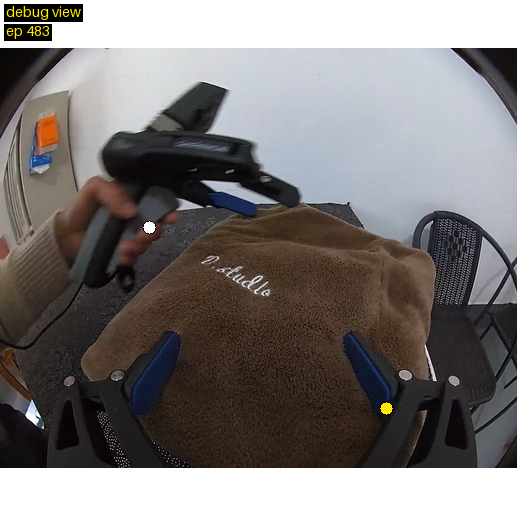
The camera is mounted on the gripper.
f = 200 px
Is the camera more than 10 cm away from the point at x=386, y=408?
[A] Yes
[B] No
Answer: [B] No
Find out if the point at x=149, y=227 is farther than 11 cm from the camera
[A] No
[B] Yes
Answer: [B] Yes
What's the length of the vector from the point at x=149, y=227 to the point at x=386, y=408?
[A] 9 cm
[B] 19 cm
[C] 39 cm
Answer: [B] 19 cm
